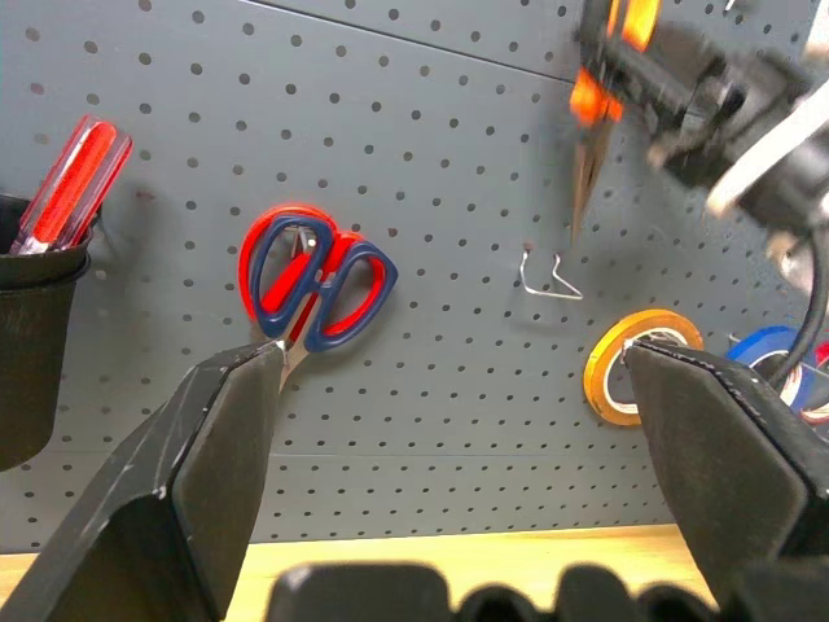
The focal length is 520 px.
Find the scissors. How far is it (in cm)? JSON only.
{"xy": [292, 311], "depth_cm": 31.6}
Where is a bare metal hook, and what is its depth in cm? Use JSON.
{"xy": [577, 294], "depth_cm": 39.0}
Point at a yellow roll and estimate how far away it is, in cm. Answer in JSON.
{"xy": [654, 320], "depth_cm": 40.6}
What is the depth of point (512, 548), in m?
0.482
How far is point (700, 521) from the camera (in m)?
0.082
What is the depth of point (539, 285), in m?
0.379
